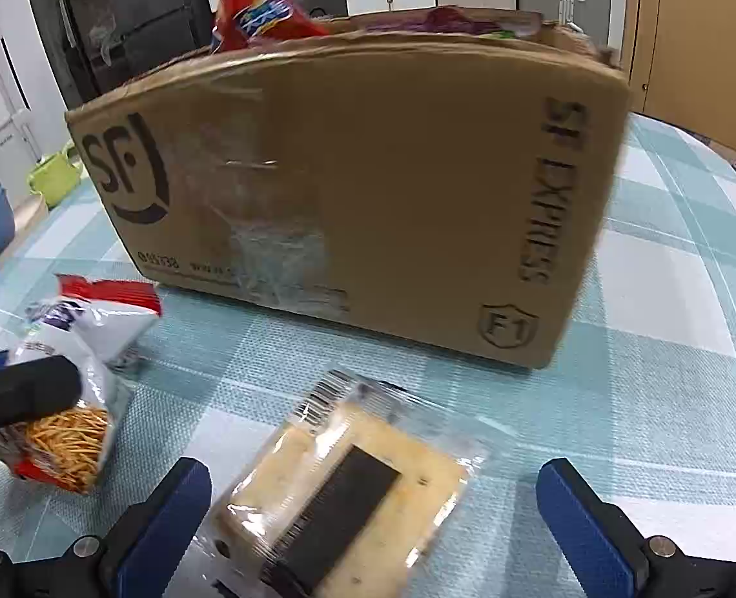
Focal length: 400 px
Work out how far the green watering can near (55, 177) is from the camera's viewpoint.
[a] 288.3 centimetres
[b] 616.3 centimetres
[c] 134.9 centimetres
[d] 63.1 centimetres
d

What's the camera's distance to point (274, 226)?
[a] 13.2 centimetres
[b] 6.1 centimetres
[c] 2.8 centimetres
a

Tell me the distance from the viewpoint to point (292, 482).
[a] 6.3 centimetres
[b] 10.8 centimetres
b

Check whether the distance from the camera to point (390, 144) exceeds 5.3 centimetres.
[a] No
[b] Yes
b

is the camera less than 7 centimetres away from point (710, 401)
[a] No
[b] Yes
a

